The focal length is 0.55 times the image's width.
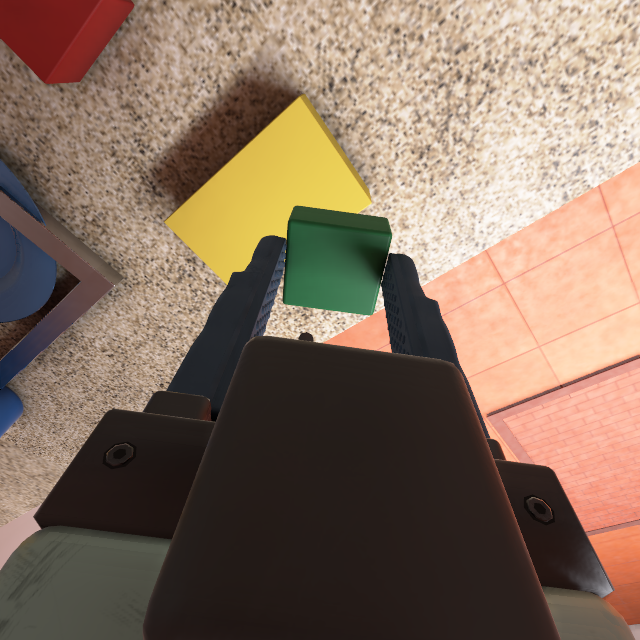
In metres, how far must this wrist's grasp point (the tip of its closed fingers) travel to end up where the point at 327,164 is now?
0.20

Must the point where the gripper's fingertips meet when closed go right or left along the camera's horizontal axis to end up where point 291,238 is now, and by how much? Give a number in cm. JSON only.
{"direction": "left", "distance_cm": 1.9}

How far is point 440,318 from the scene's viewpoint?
121mm

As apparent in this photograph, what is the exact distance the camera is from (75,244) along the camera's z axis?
0.43 metres

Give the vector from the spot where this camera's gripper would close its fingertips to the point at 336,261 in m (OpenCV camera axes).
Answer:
(0.001, 0.000, -0.002)

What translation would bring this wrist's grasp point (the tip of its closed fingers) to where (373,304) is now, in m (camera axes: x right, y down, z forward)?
(0.019, 0.019, 0.010)

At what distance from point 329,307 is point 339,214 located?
44 mm

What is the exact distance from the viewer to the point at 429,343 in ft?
0.35

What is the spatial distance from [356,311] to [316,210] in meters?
0.05

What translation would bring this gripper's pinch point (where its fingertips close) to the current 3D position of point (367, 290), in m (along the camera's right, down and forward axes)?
(0.016, 0.013, 0.005)

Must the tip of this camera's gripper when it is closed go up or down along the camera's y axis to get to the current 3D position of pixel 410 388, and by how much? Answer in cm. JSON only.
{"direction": "down", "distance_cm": 3.5}

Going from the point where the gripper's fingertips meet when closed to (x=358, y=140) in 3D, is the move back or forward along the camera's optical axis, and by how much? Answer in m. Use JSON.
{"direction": "forward", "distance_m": 0.189}

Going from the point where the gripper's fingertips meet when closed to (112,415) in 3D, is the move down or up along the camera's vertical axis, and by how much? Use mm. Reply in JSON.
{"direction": "down", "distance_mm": 43}

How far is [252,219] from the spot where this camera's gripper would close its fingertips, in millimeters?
220

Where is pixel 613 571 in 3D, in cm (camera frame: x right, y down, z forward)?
(228.2, 195.5, 281.5)

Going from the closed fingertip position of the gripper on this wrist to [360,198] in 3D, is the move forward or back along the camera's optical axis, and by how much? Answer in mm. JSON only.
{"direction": "forward", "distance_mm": 176}

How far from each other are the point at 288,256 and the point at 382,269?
1.70 inches

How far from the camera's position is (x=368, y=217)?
0.17 m

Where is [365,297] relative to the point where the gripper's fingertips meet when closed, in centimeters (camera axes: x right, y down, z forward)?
(1.5, 1.6, 0.7)

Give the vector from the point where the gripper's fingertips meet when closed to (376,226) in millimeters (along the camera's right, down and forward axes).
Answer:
(18, -15, -6)
